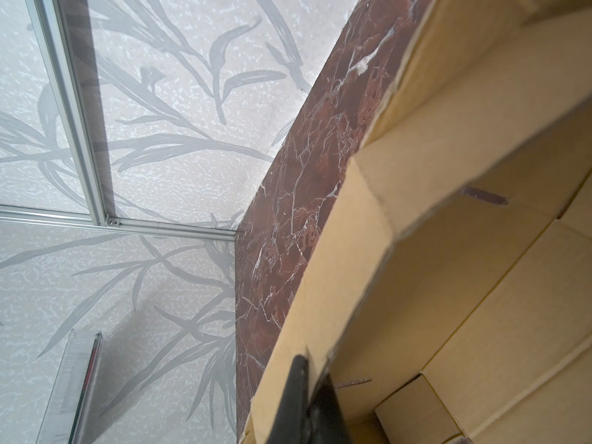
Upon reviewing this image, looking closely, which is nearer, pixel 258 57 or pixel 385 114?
pixel 385 114

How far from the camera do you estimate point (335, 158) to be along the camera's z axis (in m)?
0.37

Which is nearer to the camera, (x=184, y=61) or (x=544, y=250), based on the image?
(x=544, y=250)

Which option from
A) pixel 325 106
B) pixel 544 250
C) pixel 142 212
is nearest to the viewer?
pixel 544 250

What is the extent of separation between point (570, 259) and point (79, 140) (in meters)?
0.72

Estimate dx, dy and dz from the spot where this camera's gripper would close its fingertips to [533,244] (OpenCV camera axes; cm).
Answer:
(15.1, -3.7, 6.2)

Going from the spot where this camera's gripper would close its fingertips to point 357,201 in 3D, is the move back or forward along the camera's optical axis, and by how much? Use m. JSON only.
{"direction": "back", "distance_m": 0.025}

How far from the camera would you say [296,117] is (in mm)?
561

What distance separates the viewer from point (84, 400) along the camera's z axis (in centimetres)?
54.7

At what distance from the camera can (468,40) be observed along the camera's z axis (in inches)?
2.41

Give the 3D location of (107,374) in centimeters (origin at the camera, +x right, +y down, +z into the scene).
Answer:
(-47.5, 36.0, 64.8)

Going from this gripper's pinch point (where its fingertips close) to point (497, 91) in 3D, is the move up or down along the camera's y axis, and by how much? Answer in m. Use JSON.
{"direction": "up", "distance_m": 0.080}

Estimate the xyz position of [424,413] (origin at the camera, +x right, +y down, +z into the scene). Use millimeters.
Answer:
(105, 146, 199)

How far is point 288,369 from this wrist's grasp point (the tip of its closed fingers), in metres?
0.006

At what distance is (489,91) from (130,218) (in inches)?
36.91

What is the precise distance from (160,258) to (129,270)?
8.6 cm

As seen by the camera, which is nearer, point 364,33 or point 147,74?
point 364,33

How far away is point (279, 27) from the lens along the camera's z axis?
0.42 metres

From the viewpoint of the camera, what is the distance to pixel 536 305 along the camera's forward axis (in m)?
0.15

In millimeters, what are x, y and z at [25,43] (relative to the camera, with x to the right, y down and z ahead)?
(-414, -258, 403)

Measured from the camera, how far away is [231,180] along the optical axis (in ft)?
2.35

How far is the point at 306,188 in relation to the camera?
44.0 centimetres

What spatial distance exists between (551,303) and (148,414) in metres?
0.84

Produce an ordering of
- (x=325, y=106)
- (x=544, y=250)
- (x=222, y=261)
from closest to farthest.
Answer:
(x=544, y=250), (x=325, y=106), (x=222, y=261)

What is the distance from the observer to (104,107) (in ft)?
1.65

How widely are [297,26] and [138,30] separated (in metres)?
0.25

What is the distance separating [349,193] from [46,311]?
895mm
